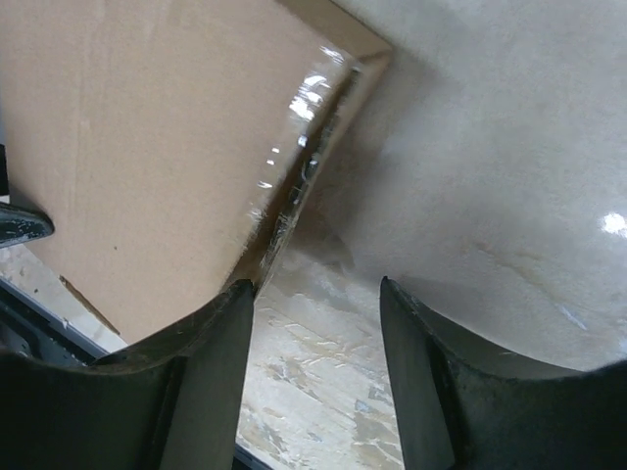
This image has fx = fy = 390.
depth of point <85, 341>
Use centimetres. Approx. 33.6 centimetres
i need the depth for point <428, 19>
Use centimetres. Approx. 10.5 centimetres
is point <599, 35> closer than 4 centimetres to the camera No
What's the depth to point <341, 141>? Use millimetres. Approx. 135 millimetres
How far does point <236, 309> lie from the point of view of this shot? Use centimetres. Approx. 11.7 centimetres
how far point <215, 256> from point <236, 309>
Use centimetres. Approx. 3.1 centimetres
